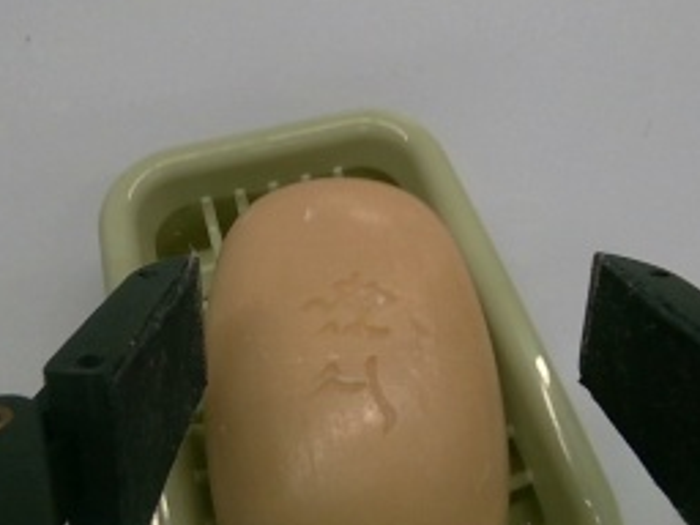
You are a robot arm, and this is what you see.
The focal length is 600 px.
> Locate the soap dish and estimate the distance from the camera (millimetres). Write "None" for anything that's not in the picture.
(149,198), 140 millimeters
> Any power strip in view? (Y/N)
N
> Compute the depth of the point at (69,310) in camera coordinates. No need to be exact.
155 millimeters
